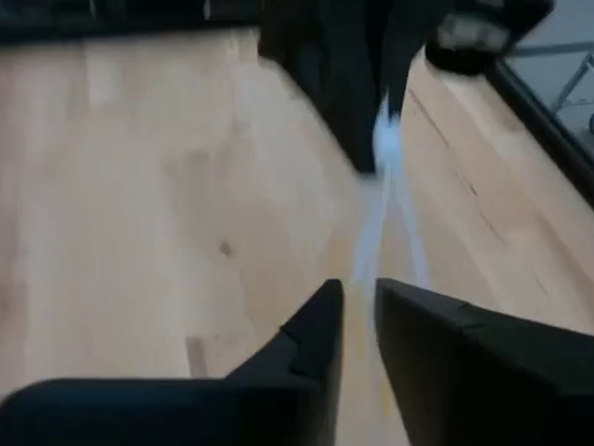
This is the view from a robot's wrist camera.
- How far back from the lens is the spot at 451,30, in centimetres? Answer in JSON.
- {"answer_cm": 19.4}
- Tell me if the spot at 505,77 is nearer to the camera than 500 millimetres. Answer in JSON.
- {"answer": true}
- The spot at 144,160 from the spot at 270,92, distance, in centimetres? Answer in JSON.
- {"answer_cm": 13.8}
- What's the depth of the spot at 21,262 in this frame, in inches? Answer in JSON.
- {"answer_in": 10.8}
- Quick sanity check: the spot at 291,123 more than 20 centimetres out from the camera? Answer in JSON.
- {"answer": true}
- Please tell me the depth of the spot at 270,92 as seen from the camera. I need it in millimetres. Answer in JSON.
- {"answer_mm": 393}
